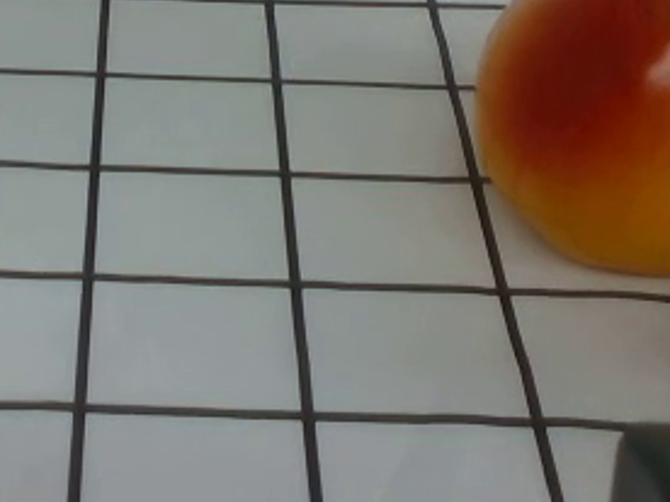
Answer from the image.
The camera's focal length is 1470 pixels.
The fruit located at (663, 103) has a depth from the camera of 36.8 cm.
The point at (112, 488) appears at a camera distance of 34.8 cm.
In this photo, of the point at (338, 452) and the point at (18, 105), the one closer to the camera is the point at (338, 452).
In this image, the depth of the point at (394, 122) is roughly 46.1 cm.
